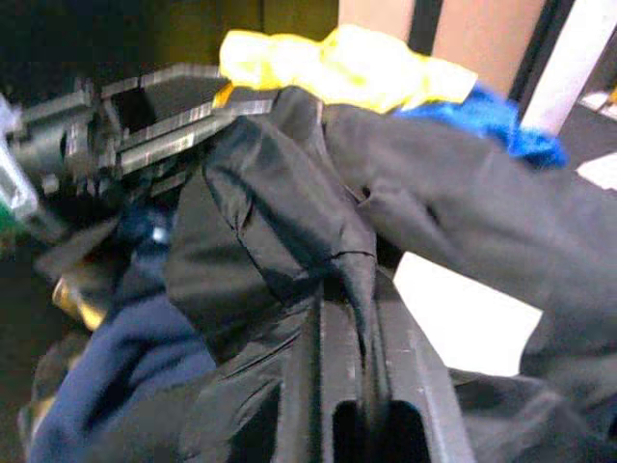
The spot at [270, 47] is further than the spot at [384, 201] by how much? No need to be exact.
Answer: 18 centimetres
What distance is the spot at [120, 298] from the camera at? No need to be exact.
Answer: 16 centimetres
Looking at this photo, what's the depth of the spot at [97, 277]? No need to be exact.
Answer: 19 centimetres
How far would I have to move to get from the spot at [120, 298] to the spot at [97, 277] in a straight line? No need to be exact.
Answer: 3 centimetres
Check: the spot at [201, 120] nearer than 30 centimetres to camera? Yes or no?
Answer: Yes
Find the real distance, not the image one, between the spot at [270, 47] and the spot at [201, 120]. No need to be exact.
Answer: 20 centimetres
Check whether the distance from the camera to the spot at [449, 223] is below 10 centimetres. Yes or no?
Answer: No
